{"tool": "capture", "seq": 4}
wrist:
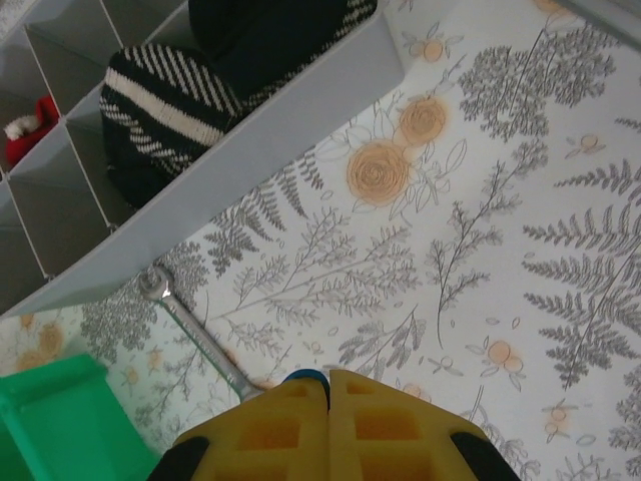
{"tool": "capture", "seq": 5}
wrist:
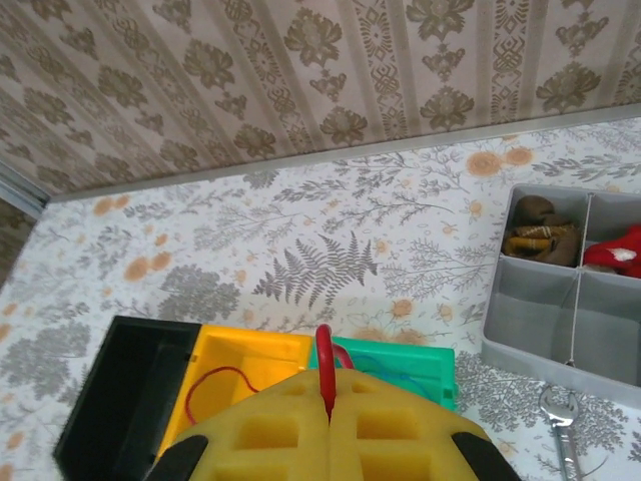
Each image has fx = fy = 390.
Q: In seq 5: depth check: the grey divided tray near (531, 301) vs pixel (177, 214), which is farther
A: pixel (177, 214)
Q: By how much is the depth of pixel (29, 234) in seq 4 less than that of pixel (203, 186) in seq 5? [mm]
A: 376
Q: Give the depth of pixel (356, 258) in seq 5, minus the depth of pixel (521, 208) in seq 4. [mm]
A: 248
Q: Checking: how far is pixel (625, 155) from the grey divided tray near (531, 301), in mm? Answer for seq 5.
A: 210
